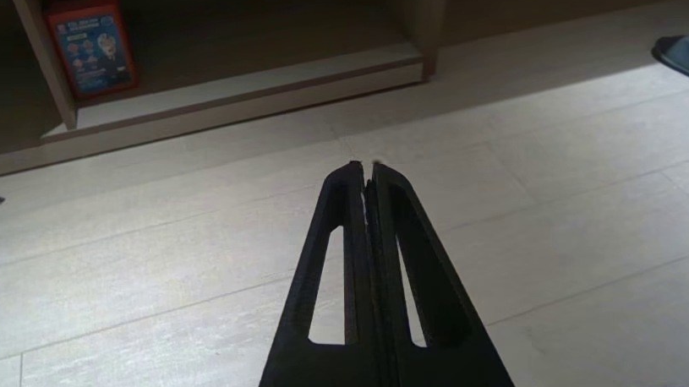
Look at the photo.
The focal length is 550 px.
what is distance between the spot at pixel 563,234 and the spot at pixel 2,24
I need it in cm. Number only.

137.6

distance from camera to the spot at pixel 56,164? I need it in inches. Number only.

43.5

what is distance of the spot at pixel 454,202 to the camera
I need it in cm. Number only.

105.3

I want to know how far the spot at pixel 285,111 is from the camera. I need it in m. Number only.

1.242

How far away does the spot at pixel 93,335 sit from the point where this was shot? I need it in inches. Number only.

32.5

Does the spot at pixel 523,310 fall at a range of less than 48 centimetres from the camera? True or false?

False.

